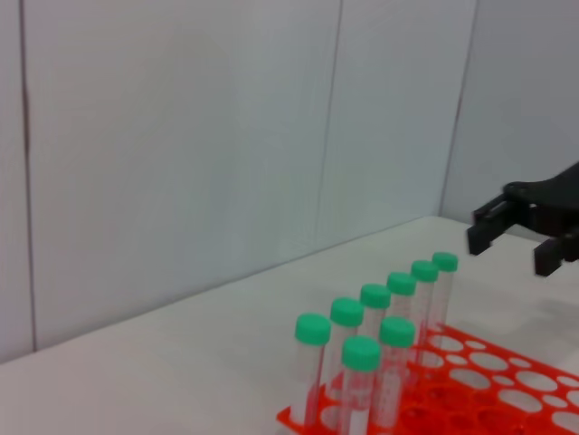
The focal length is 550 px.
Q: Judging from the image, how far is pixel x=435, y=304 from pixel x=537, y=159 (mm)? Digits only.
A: 581
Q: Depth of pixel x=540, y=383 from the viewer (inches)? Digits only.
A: 18.4
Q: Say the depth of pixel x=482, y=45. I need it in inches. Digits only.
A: 37.5
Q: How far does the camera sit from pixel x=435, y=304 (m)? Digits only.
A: 0.449
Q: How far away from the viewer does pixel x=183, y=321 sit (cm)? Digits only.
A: 55.7
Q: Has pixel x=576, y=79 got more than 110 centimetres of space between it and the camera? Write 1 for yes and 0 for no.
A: 0
